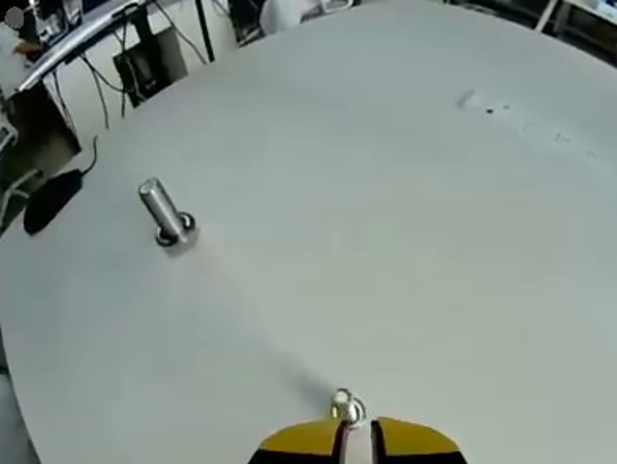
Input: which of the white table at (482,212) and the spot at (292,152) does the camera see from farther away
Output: The spot at (292,152)
